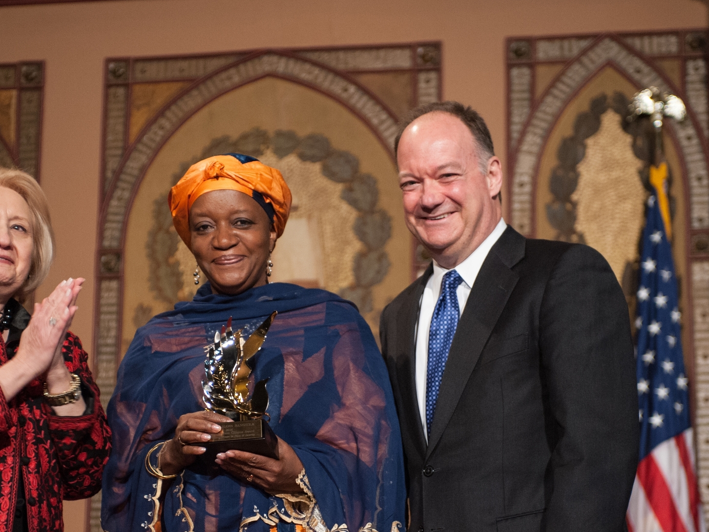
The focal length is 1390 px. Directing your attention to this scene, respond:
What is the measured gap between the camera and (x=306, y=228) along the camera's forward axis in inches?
204

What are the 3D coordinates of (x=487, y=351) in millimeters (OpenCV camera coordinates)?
(256, 165, 2686)

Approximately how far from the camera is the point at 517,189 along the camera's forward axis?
5090 mm

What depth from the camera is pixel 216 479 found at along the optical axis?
2756 millimetres

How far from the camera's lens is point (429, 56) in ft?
17.2

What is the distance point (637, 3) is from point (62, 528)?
3302 mm

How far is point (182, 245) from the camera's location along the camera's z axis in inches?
205

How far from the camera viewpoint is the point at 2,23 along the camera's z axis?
5.48 metres

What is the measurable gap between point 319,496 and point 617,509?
0.56m

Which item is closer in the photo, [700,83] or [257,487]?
[257,487]

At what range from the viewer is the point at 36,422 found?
2.72m

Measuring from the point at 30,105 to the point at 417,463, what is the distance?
3169 mm

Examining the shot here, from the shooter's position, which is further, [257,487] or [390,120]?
[390,120]

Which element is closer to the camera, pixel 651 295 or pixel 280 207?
pixel 280 207

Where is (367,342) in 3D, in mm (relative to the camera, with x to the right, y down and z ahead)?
(27, 159, 2882)

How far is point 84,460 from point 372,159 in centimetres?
262

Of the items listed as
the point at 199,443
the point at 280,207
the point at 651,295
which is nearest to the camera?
the point at 199,443

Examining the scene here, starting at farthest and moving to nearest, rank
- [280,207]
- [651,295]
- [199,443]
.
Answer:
1. [651,295]
2. [280,207]
3. [199,443]

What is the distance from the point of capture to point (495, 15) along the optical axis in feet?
17.2

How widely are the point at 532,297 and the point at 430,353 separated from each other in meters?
0.24

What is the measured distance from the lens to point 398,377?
2.88 m

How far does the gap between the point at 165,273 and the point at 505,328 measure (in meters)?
2.68

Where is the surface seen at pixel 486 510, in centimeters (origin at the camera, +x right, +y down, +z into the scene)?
(24, 45, 257)
